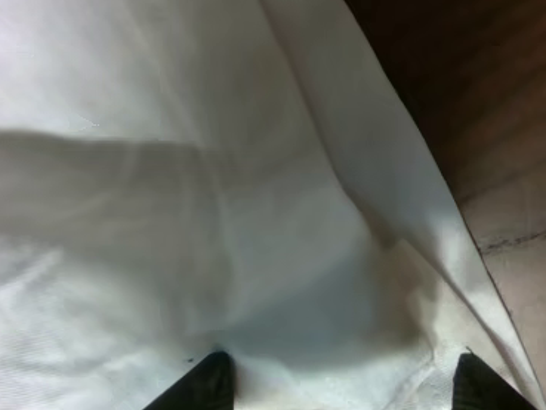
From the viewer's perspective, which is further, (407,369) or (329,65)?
(407,369)

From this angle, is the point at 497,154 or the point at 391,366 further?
the point at 391,366

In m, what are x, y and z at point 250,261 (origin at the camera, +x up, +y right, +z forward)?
(-0.013, -0.005, 0.116)

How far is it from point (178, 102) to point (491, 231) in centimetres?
7.4

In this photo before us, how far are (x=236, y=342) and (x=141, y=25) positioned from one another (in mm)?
74

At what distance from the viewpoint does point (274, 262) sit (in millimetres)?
115

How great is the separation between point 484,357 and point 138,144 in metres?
0.097

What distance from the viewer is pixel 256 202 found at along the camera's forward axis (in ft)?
0.366

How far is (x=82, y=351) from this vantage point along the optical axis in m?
0.127

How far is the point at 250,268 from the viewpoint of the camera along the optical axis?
116mm

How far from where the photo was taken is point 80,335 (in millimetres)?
126

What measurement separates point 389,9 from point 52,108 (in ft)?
0.245

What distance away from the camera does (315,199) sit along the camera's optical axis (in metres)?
0.108

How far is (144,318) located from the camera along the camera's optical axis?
12.3 cm

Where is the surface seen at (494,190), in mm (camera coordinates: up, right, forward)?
(3, 48, 98)

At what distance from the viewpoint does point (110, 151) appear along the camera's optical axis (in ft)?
0.371

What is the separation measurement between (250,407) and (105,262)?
0.051 metres

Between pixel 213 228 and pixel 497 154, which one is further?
pixel 213 228

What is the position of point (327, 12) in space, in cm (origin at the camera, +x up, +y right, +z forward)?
(3.7, 1.1, 9.1)

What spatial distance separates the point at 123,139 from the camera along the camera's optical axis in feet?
0.366
